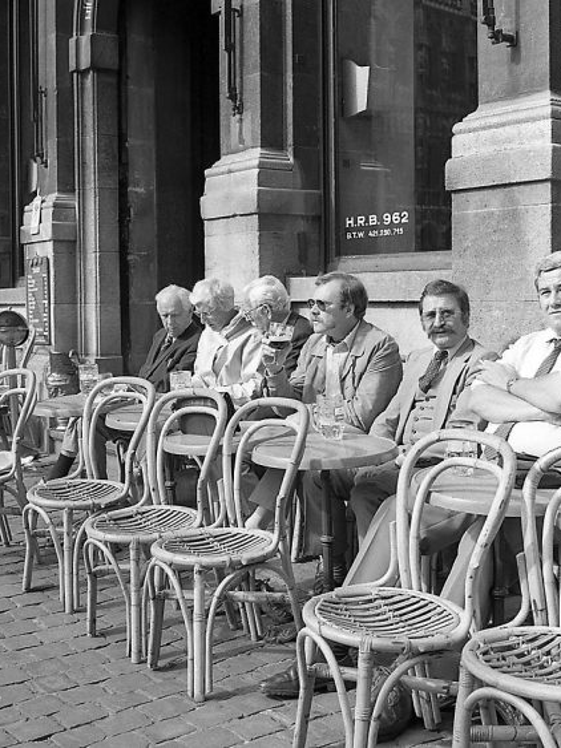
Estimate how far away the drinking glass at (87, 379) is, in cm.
652.3
